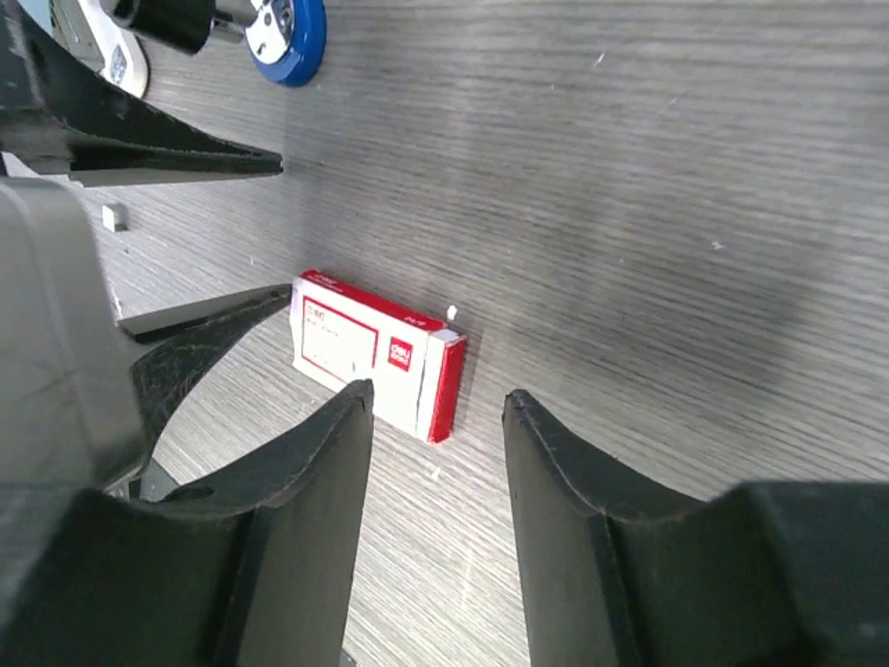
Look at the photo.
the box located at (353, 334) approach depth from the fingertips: 4.1 centimetres
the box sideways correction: 3.0 centimetres left
